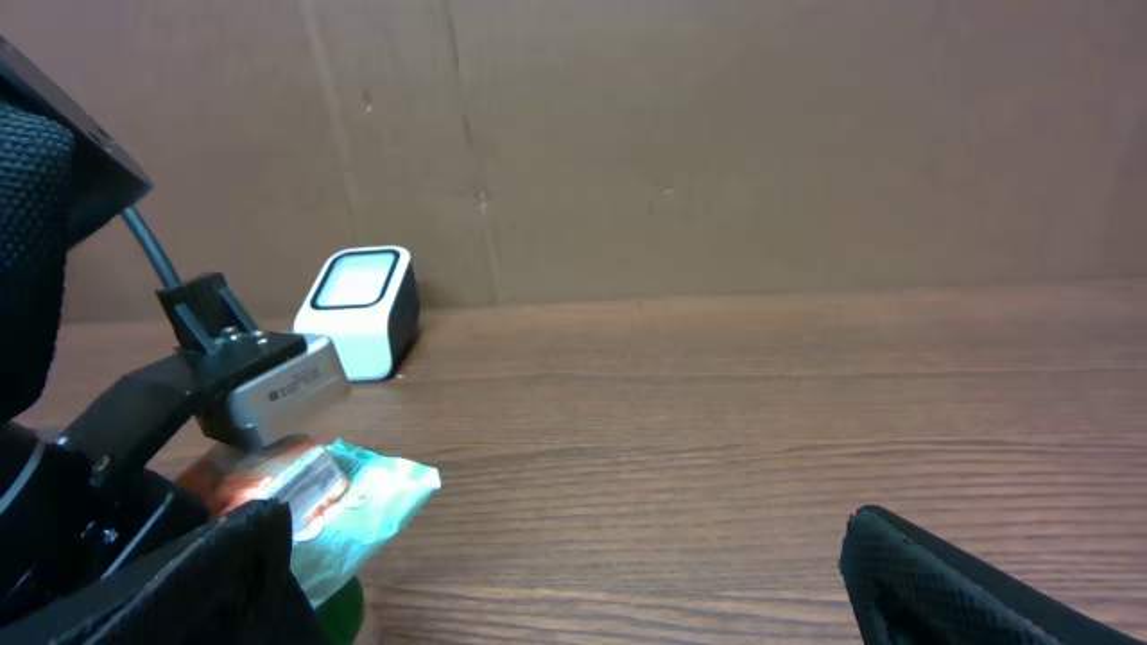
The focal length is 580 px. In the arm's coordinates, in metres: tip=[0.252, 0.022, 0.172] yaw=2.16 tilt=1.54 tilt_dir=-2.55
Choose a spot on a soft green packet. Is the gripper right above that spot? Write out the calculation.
Soft green packet: at (396, 482)
Where the gripper would land: below the image
Gap right in the image: about -0.069 m
Gap up in the image: about 0.092 m
Image right, in the arm's axes = (cos(yaw), sin(yaw)) = (cos(2.16), sin(2.16)) = (-0.556, 0.831)
Image up, in the arm's axes = (-sin(yaw), cos(yaw)) = (-0.831, -0.556)
Move = gap right * image right + gap up * image up = -0.069 * (-0.556, 0.831) + 0.092 * (-0.831, -0.556) = (-0.038, -0.108) m
New position = tip + move = (0.252, 0.022) + (-0.038, -0.108) = (0.214, -0.086) m
Length of the move = sqrt((-0.038)^2 + (-0.108)^2) = 0.114 m
Lined up (within 0.02 m)? 0.114 >= 0.02, so no
